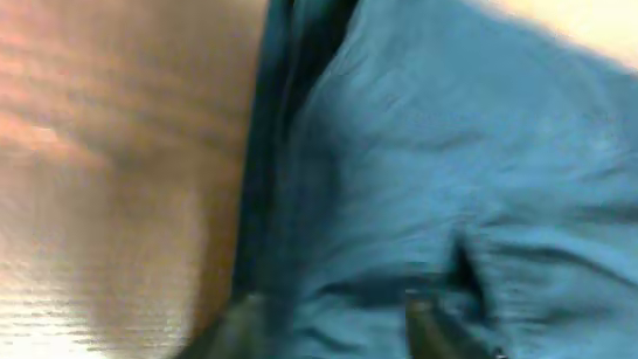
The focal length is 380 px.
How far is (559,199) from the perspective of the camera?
0.235m

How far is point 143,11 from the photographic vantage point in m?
0.164

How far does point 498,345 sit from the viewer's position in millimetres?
206

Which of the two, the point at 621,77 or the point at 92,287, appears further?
the point at 621,77

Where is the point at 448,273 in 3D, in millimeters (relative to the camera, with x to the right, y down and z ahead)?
(70, 50, 201)

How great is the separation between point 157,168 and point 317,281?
85mm

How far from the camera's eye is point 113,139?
155mm

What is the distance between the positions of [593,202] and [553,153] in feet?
0.161

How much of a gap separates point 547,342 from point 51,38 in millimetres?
289

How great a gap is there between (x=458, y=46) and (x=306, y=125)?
0.105 metres

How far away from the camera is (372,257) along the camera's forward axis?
0.608 ft

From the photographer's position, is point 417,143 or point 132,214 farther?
point 417,143

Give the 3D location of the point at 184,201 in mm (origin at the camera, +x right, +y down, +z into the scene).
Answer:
(-57, 9, 163)

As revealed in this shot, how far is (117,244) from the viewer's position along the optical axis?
0.152 m

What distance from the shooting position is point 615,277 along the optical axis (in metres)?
0.243

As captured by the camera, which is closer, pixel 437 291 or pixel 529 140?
pixel 437 291

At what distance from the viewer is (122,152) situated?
15.6 cm

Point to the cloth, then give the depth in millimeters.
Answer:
(448, 160), 206 millimeters
